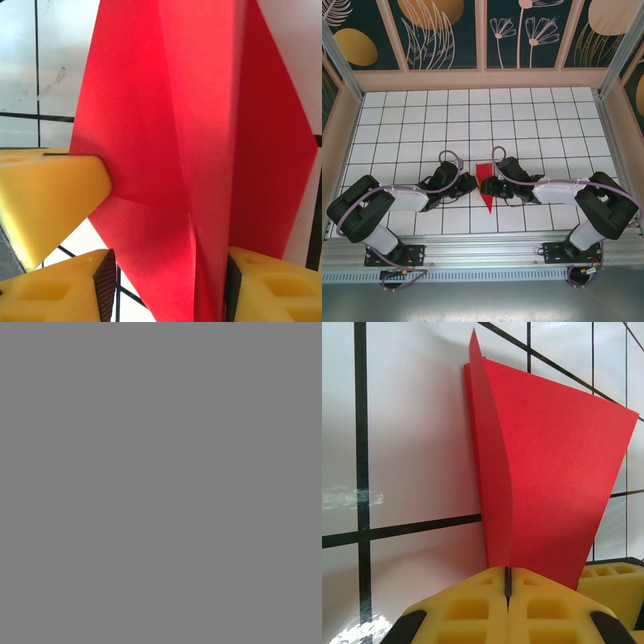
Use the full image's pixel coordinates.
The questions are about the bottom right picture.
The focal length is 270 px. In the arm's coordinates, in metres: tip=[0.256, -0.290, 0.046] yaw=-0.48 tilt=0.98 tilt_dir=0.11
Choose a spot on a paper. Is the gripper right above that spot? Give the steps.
Paper: pixel (559, 476)
Where the gripper would land: (442, 562)
Gap right in the image ≈ 0.036 m
Gap up in the image ≈ 0.039 m
Image right, in the arm's axes = (cos(yaw), sin(yaw)) = (cos(-0.48), sin(-0.48)) = (0.887, -0.462)
Image up, in the arm's axes = (-sin(yaw), cos(yaw)) = (0.462, 0.887)
Move = gap right × image right + gap up × image up = 0.036 × (0.887, -0.462) + 0.039 × (0.462, 0.887) = (0.050, 0.018) m
Target = tip + move = (0.256, -0.290) + (0.050, 0.018) = (0.306, -0.272) m
Distance to move = √(0.050² + 0.018²) = 0.053 m
Lined up (within 0.02 m)? 0.053 ≥ 0.02, so no
